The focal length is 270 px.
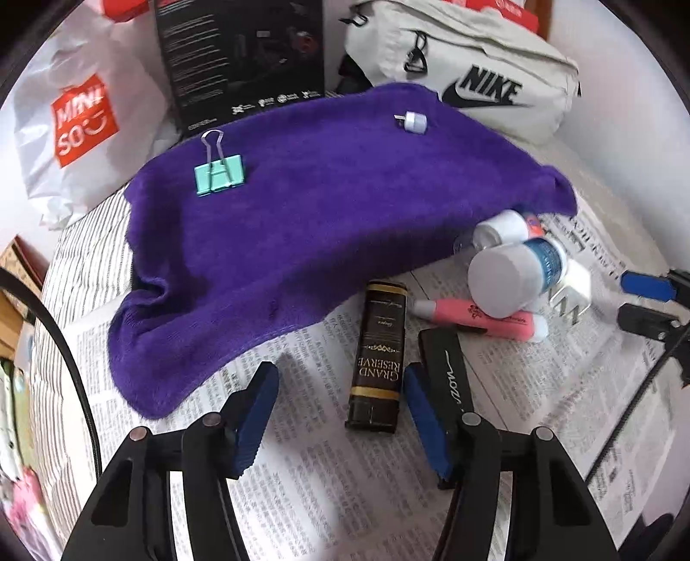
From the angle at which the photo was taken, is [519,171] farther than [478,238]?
Yes

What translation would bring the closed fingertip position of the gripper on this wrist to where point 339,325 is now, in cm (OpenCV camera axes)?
(-0.1, -2.1, 0.8)

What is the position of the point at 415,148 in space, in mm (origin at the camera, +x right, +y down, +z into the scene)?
(73, -149, 223)

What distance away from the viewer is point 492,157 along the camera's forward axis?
211 millimetres

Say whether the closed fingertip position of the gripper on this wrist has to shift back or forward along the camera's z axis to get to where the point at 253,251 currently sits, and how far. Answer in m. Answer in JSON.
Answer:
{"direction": "forward", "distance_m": 0.028}

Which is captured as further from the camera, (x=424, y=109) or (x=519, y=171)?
(x=424, y=109)

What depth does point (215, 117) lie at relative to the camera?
0.265 metres

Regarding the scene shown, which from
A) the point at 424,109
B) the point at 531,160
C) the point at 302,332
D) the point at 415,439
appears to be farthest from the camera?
the point at 424,109

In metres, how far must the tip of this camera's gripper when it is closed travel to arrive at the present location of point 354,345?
0.014

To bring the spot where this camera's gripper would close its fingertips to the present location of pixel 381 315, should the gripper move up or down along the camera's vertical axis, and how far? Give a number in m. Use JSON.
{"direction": "up", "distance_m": 0.027}

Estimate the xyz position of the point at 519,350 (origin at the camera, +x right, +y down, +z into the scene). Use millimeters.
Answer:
(104, 29, 127)

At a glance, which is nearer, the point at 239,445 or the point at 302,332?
the point at 239,445

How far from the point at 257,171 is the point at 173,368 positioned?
0.570ft

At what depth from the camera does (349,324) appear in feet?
0.457

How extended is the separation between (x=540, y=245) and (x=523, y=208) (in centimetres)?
6.0

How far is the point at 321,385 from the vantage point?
123 mm

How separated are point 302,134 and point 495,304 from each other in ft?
0.776

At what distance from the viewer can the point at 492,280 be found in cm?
11.3

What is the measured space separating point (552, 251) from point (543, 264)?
0.022 meters

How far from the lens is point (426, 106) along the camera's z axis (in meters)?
0.243

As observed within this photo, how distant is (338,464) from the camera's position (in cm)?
10.2

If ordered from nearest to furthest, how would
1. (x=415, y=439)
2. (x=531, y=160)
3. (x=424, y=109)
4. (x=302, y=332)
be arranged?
1. (x=415, y=439)
2. (x=302, y=332)
3. (x=531, y=160)
4. (x=424, y=109)

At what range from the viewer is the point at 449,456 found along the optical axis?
0.063 metres

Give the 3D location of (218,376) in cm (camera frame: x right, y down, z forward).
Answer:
(-6.4, 4.0, 12.5)

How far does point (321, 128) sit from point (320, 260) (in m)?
0.203

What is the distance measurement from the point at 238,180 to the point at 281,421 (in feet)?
0.597

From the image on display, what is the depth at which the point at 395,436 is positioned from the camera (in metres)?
0.109
